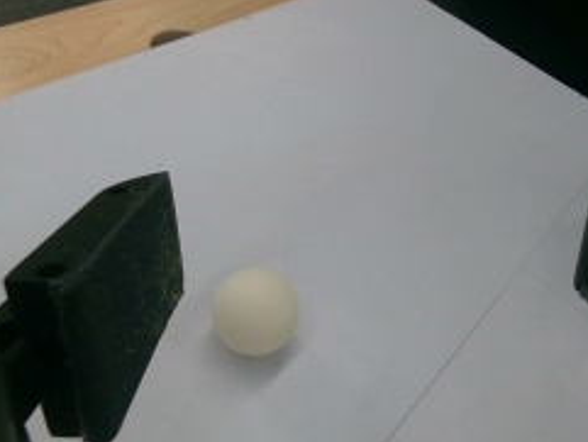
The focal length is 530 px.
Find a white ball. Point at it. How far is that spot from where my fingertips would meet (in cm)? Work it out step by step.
Where the fingertips would meet: at (369, 228), depth ≈ 10.8 cm
White ball: at (254, 304), depth ≈ 23.4 cm
Ahead = object depth - fingertip depth = 23.4 - 10.8 = 12.6 cm
Right of the fingertips ≈ -4.5 cm
Down from the fingertips ≈ 2.8 cm
Total distance = √(ahead² + right² + down²) = √(12.6² + (-4.5)² + 2.8²) = 13.7 cm
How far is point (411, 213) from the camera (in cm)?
34.3
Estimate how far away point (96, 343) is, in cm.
7.4
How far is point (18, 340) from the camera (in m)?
0.07
